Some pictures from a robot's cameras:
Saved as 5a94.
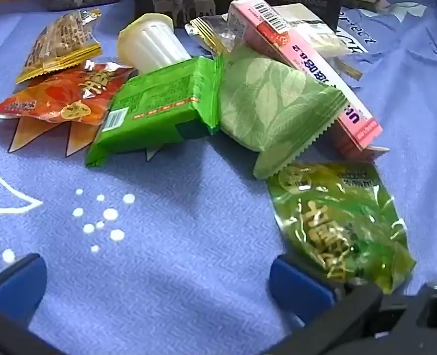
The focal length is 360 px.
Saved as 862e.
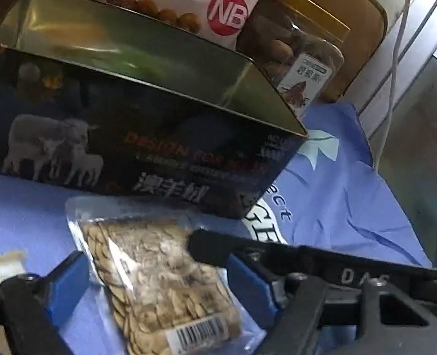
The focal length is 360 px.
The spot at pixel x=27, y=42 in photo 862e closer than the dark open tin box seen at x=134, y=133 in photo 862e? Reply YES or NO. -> NO
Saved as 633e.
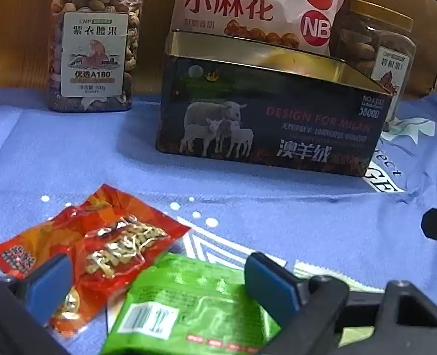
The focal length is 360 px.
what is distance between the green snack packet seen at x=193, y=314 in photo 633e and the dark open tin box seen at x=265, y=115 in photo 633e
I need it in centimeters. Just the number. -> 18.6
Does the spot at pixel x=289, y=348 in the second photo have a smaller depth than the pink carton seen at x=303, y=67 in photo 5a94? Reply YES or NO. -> YES
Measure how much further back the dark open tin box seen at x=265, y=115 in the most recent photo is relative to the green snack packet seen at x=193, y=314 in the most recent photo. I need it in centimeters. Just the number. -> 14.4
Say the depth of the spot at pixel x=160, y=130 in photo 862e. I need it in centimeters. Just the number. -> 19.6
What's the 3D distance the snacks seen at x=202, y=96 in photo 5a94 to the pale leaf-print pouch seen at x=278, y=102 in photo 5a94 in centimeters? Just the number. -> 4.1
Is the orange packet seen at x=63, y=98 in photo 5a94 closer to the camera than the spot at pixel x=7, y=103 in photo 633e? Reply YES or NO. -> YES
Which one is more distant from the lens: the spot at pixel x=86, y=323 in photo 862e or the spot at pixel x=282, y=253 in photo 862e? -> spot at pixel x=282, y=253 in photo 862e
